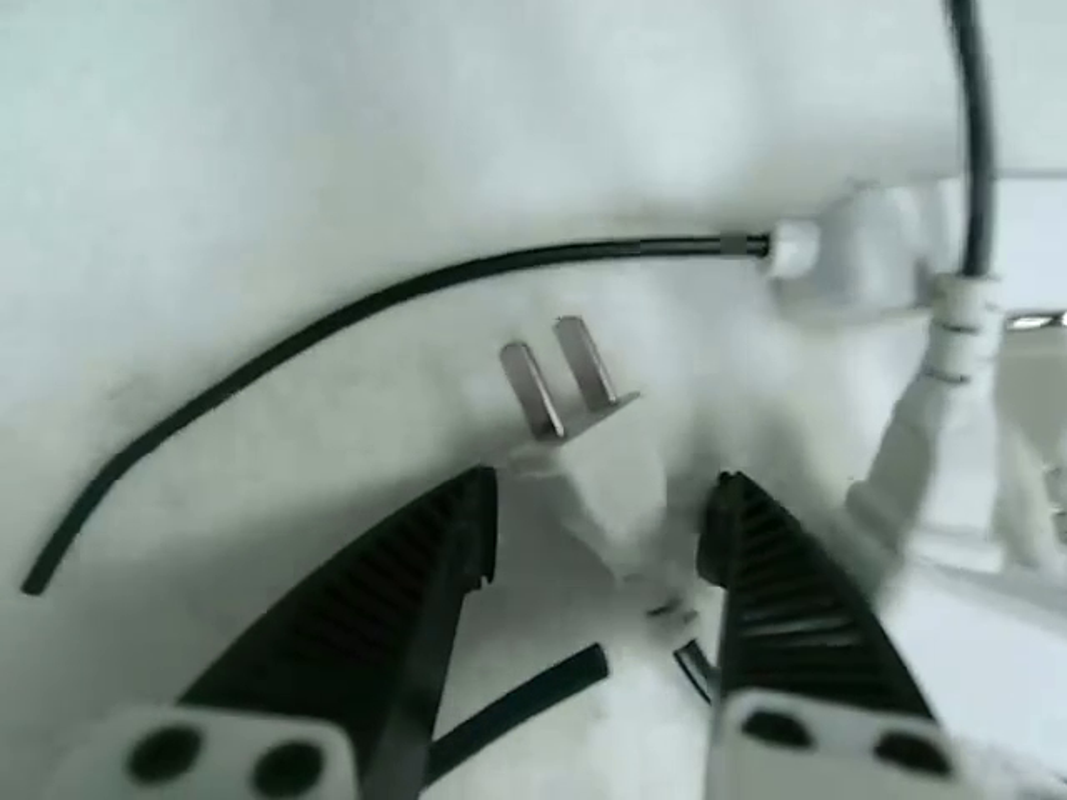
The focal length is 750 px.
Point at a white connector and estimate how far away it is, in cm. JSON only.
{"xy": [924, 500], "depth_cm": 10.5}
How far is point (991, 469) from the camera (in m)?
0.11
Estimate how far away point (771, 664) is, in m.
0.09
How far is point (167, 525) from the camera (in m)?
0.12
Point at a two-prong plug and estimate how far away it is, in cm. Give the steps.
Pixel: (597, 470)
Endpoints: (509, 343), (658, 540)
Span in the image = √((658 - 509)² + (540 - 343)²) = 247 px
Physical span ≈ 4.2 cm
Distance from the camera = focal length × physical span / span in the image = 750 × 4.2 / 247 = 12.8 cm
